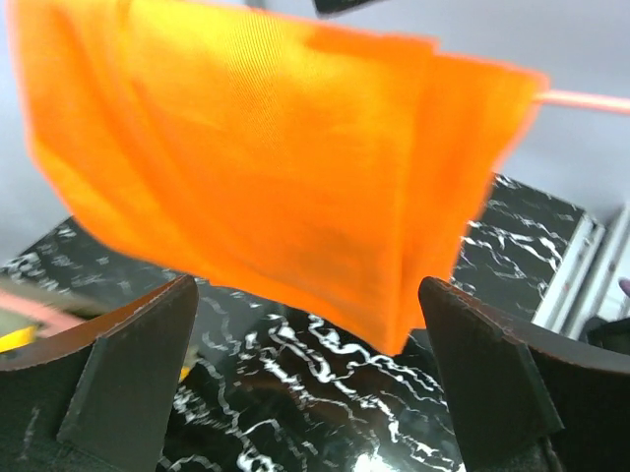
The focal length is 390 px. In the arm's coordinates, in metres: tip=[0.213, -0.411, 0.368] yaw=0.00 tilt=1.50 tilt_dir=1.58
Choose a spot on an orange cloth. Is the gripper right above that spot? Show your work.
Orange cloth: at (298, 162)
Where the gripper would land: (336, 440)
Gap right in the image ≈ -0.009 m
Gap up in the image ≈ 0.079 m
Image right, in the arm's axes = (cos(yaw), sin(yaw)) = (cos(0.00), sin(0.00)) = (1.000, 0.000)
Image up, in the arm's axes = (-sin(yaw), cos(yaw)) = (0.000, 1.000)
Move = gap right × image right + gap up × image up = -0.009 × (1.000, 0.000) + 0.079 × (0.000, 1.000) = (-0.009, 0.079) m
New position = tip + move = (0.213, -0.411) + (-0.009, 0.079) = (0.204, -0.332) m
Length of the move = √((-0.009)² + 0.079²) = 0.080 m
Lined up (within 0.02 m)? 0.080 ≥ 0.02, so no
